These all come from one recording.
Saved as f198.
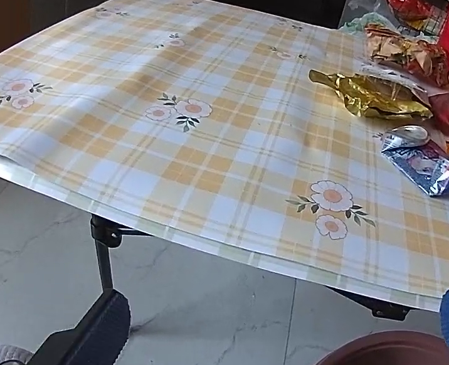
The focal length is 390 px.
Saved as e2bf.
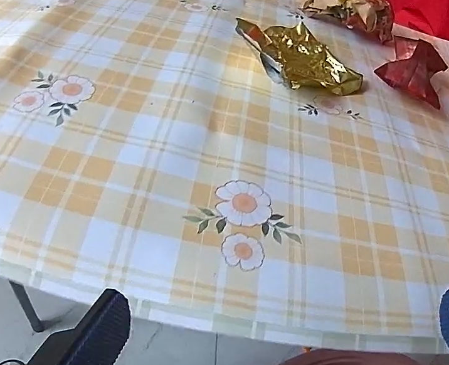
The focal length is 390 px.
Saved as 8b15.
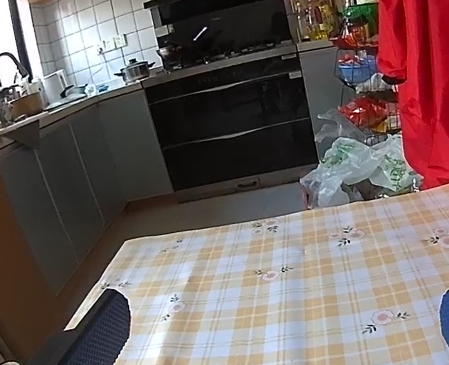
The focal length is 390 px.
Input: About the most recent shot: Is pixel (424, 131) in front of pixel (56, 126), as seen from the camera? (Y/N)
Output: Y
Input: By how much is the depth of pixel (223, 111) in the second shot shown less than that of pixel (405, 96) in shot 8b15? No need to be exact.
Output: 53 cm
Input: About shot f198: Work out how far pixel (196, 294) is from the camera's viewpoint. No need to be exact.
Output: ~80 cm
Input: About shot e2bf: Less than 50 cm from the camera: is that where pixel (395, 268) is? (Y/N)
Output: Y
